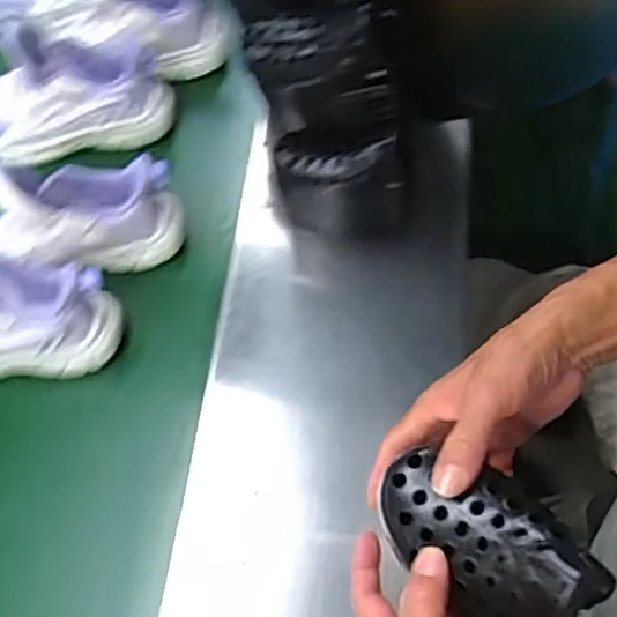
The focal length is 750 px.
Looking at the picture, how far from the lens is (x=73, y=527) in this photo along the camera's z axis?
701mm

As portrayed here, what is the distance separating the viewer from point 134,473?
733 mm

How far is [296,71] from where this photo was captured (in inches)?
26.19

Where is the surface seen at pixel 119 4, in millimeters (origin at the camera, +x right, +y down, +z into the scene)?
(-202, -326, 865)

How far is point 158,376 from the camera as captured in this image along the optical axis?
0.769 meters

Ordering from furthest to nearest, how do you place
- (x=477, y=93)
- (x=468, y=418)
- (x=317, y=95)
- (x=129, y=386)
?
1. (x=477, y=93)
2. (x=129, y=386)
3. (x=317, y=95)
4. (x=468, y=418)

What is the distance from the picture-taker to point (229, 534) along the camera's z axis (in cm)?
62.3

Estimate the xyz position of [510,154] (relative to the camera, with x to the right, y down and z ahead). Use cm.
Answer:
(32.0, -24.3, 119.6)

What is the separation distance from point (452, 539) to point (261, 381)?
1.061ft

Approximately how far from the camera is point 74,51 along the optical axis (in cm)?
86.4

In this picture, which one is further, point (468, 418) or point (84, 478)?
point (84, 478)

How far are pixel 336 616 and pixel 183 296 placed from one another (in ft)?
1.249

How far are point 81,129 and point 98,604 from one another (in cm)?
50.2

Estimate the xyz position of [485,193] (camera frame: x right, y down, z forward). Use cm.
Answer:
(29.0, -18.6, 122.7)

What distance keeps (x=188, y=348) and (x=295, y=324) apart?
12.5 centimetres

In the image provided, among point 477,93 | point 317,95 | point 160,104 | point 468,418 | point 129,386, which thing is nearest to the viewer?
point 468,418

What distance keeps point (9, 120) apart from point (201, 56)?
0.230 meters

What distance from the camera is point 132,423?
2.460ft

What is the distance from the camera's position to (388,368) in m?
0.729

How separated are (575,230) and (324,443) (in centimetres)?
88.8

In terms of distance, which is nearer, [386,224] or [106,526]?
[106,526]

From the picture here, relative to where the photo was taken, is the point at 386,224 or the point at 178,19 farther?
the point at 178,19

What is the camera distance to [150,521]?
71.8cm
